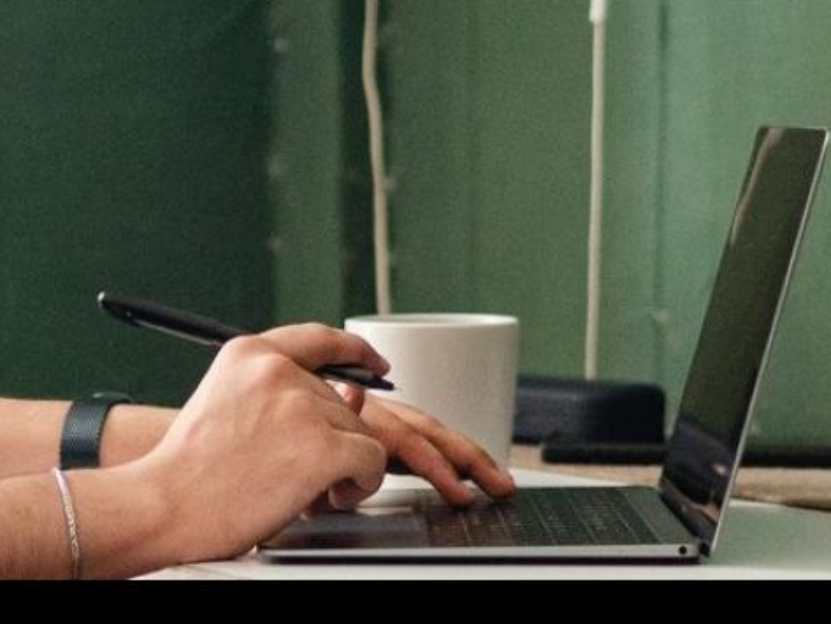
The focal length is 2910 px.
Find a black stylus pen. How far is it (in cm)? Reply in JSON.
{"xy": [213, 334], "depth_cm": 142.9}
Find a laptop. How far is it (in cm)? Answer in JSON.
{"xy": [691, 443], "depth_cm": 136.4}
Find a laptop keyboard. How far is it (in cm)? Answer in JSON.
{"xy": [540, 519], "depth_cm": 130.7}
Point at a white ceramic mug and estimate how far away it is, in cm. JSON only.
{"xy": [452, 370], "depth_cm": 144.6}
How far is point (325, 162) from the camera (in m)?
1.936
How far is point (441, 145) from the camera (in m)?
1.916
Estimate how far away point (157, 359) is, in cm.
189.2
